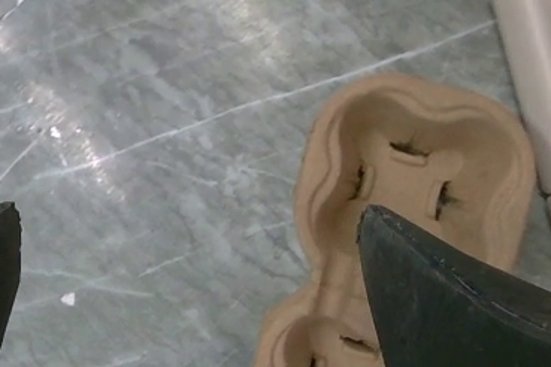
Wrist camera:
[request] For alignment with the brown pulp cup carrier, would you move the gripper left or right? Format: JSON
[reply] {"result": "right"}
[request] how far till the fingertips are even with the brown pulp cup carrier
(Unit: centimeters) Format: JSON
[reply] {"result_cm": 11.8}
